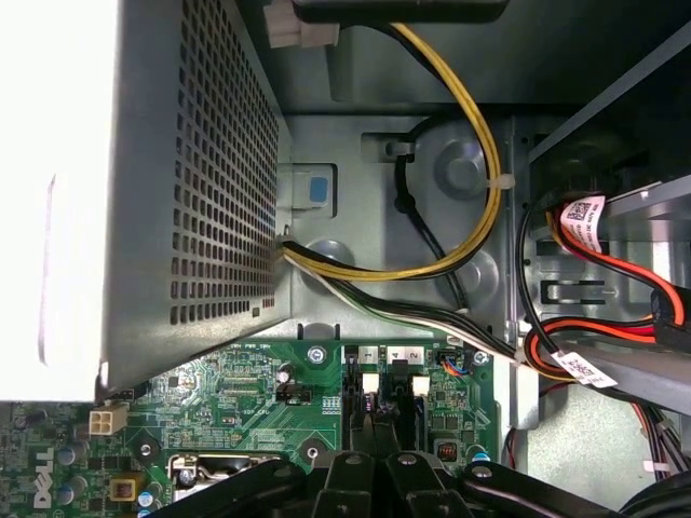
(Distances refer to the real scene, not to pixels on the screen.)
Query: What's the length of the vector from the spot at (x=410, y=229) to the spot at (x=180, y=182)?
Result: 5.6 inches
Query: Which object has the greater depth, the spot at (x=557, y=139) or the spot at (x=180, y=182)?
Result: The spot at (x=557, y=139)
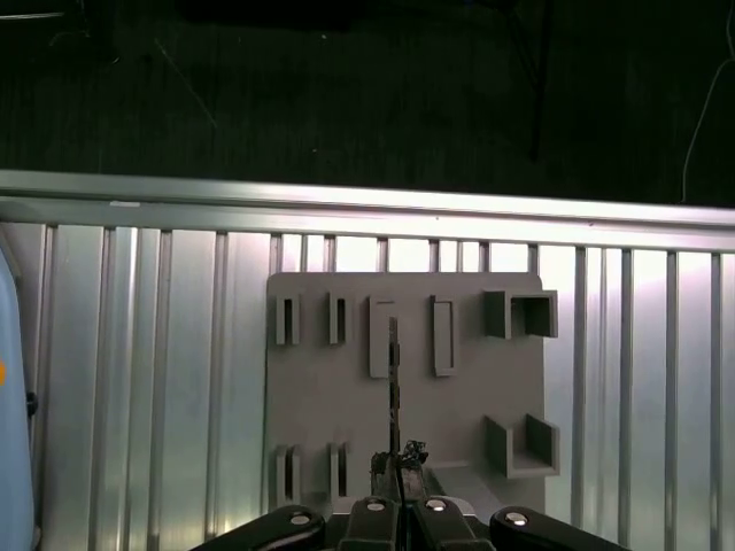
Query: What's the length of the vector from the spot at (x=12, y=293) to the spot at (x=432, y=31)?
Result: 45.1 inches
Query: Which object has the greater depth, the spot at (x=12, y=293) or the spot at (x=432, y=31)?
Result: The spot at (x=432, y=31)
